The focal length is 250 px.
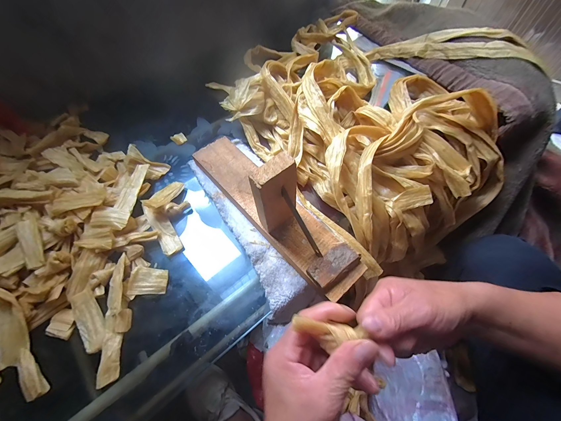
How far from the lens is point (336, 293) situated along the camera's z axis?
272 millimetres

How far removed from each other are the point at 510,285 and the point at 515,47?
398 millimetres

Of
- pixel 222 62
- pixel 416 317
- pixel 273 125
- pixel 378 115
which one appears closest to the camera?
pixel 416 317

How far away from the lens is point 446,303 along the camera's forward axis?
22.3 centimetres

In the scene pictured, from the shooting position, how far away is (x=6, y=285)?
273 millimetres

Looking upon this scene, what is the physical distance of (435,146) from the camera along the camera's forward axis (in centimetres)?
37.1

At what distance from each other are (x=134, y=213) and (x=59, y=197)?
3.77 inches

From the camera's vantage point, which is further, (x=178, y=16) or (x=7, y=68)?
(x=178, y=16)

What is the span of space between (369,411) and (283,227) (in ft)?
1.09

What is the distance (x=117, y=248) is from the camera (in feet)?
1.00

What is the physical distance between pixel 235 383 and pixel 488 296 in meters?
0.59

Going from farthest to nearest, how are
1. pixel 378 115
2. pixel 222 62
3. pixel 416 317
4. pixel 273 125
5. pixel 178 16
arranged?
pixel 222 62 → pixel 178 16 → pixel 273 125 → pixel 378 115 → pixel 416 317

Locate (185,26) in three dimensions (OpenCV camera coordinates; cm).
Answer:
(-17.9, -34.6, 47.7)

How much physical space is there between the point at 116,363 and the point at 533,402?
0.48m

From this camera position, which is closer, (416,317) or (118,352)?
(416,317)

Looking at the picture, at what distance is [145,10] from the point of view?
43.0 cm

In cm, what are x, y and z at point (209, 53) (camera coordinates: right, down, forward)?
(-14.7, -32.3, 52.4)

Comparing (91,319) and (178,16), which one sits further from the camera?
(178,16)

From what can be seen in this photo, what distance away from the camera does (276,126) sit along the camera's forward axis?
0.40 metres

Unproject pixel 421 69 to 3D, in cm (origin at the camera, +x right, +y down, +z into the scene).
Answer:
(28.5, -28.5, 51.6)

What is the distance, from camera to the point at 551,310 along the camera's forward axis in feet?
0.81

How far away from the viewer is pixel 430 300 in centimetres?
22.2

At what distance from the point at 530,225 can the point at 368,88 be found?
45.5 cm
